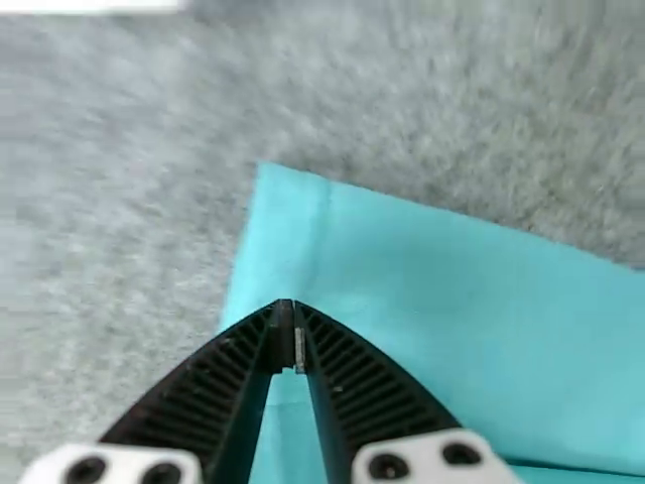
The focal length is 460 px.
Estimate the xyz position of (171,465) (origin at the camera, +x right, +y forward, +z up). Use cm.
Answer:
(-2.2, 7.4, -3.6)

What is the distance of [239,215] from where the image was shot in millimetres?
191

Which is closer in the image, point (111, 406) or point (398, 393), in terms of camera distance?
point (398, 393)

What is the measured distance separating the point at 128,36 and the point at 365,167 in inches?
4.10

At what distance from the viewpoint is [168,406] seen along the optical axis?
0.09 m

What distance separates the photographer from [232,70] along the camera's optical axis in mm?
177

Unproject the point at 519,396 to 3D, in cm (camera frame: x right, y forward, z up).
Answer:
(8.6, 19.1, -6.6)

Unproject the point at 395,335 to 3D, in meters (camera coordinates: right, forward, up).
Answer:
(0.034, 0.186, -0.039)

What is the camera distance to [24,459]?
8.44 inches

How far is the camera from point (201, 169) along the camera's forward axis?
182 mm

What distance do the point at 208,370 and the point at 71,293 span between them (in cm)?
12.3

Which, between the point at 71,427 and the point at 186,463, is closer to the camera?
the point at 186,463

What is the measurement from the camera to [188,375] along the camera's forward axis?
9.9 centimetres

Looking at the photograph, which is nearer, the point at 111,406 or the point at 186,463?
the point at 186,463

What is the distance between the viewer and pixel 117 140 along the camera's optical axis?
183mm

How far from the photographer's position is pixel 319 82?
0.599 feet

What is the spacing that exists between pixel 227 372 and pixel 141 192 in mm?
106

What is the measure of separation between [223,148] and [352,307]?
82mm

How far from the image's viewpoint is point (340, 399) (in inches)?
3.63

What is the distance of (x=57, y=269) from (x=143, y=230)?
4.1 cm

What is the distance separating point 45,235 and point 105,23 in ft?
0.28
